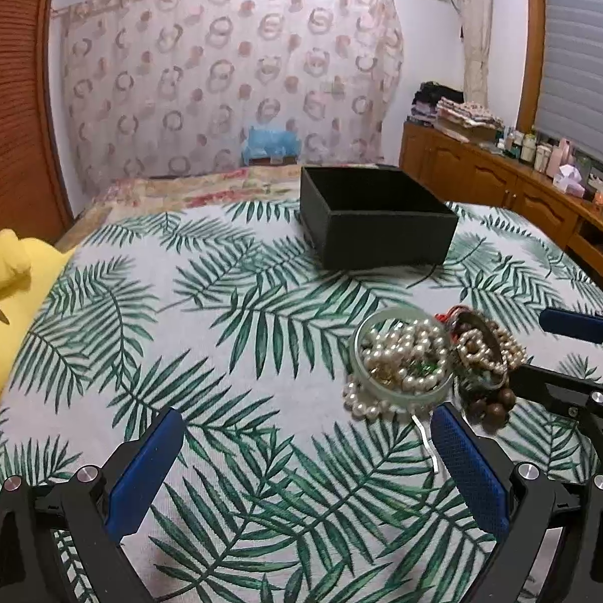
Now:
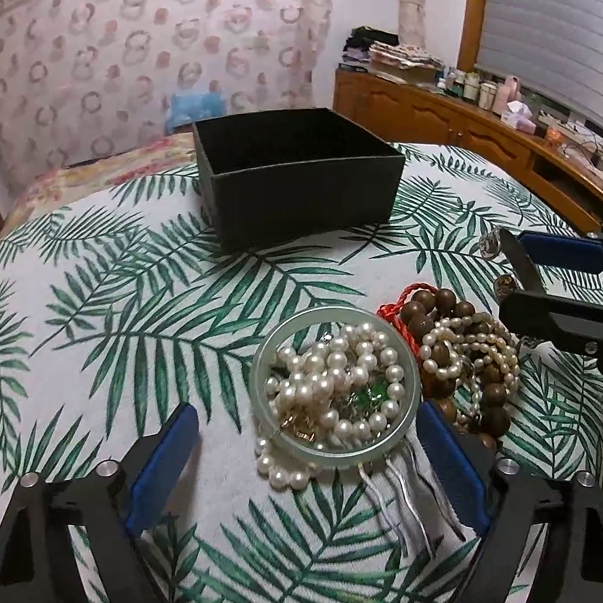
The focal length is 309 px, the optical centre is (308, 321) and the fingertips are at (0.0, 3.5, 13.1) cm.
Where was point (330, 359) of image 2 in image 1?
[402, 338]
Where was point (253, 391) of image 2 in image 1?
[352, 351]
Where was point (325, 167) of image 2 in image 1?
[403, 218]
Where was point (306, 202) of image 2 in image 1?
[388, 242]
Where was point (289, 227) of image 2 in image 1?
[373, 258]
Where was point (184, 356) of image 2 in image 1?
[296, 329]
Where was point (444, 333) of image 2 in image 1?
[476, 334]
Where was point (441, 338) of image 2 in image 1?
[473, 338]
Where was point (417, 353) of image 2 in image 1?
[456, 343]
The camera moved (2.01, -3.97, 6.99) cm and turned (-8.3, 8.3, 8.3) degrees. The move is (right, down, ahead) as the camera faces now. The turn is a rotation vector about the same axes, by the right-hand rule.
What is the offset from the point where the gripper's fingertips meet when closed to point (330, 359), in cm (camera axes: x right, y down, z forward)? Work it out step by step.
Same point in image 1: (402, 338)
Lens distortion: small
Corrected for the turn = (402, 338) rotated by (8.3, -8.3, -8.3) degrees = (354, 283)
Parallax in y = 283 − 359 = -76 px
Pixels from centre = 283 − 321 = -38 px
Depth = (focal length × move down − pixels from centre × move ahead) ÷ parallax = (309 × (-3.97) − (-38) × 6.99) ÷ (-76) = (-1226.73 − (-265.62)) ÷ (-76) = -961.11 ÷ (-76) = 12.6 cm
Right of the camera = (x − centre x) × depth ÷ focal length = (330 − 308) × 12.6 ÷ 309 = 0.9 cm
Down from the camera = (y − centre y) × depth ÷ focal length = (359 − 321) × 12.6 ÷ 309 = 1.5 cm
From the fingertips = (right, down, depth) − fingertips = (0.9, 1.5, 12.6) − (0.0, 3.5, 13.1) = (0.9, -2.0, -0.5) cm
Between the fingers? no
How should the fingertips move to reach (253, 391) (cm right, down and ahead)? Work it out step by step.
Same point in image 1: (352, 351)
Lens distortion: small
Corrected for the turn = (352, 351) rotated by (8.3, -8.3, -8.3) degrees = (308, 303)
Parallax in y = 303 − 391 = -88 px
Pixels from centre = 303 − 321 = -18 px
Depth = (focal length × move down − pixels from centre × move ahead) ÷ parallax = (309 × (-3.97) − (-18) × 6.99) ÷ (-88) = (-1226.73 − (-125.82)) ÷ (-88) = -1100.91 ÷ (-88) = 12.5 cm
Right of the camera = (x − centre x) × depth ÷ focal length = (253 − 308) × 12.5 ÷ 309 = -2.2 cm
Down from the camera = (y − centre y) × depth ÷ focal length = (391 − 321) × 12.5 ÷ 309 = 2.8 cm
From the fingertips = (right, down, depth) − fingertips = (-2.2, 2.8, 12.5) − (0.0, 3.5, 13.1) = (-2.2, -0.7, -0.6) cm
Between the fingers? maybe
